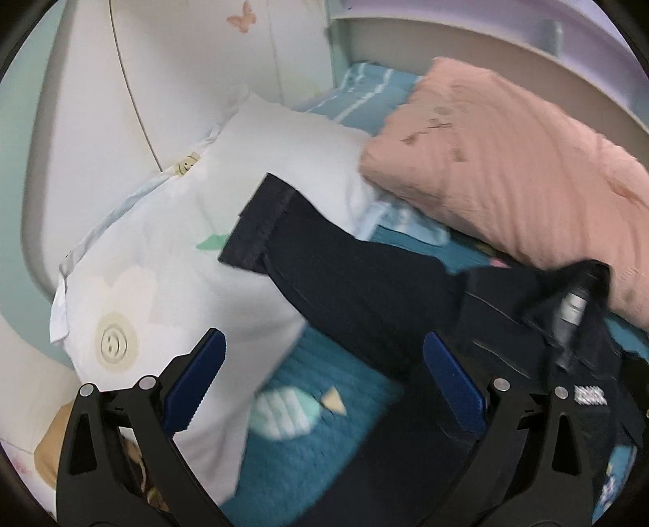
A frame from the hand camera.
[request] Depth to the spot at pixel x=447, y=415, please. (Unit: cm) Tell me briefly.
[reply] Maybe 23.1 cm.
[request] Is the spot at pixel x=316, y=385 less than 20 cm away from where the picture was taken? Yes or no?
[reply] No.
[request] Which is the more distant of the spot at pixel x=385, y=156 and the spot at pixel x=454, y=447? Answer in a sentence.
[reply] My answer is the spot at pixel x=385, y=156.
[request] Tell me how far into the scene the spot at pixel x=145, y=165 sits, measured from the camera. (Unit: cm) Tell me briefly.
[reply] Roughly 34.7 cm.
[request] What's farther from the viewpoint: the spot at pixel x=487, y=181 or the spot at pixel x=437, y=256? Answer in a sentence.
[reply] My answer is the spot at pixel x=437, y=256.
